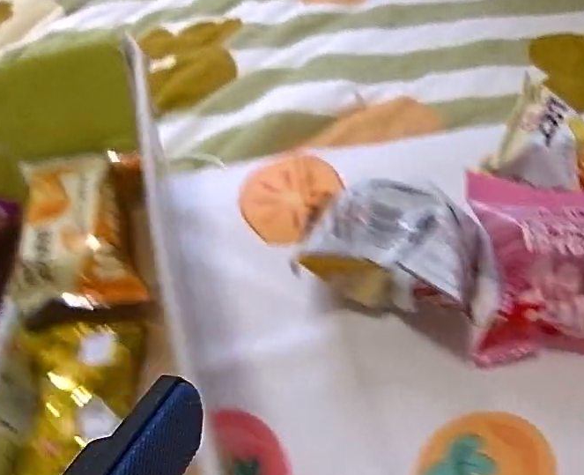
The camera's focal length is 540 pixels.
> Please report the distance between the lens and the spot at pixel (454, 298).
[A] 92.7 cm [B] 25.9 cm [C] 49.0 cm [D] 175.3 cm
B
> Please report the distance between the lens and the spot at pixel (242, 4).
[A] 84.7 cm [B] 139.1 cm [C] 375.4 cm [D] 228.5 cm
A
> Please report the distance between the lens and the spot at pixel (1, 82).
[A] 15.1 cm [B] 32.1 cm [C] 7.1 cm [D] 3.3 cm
B
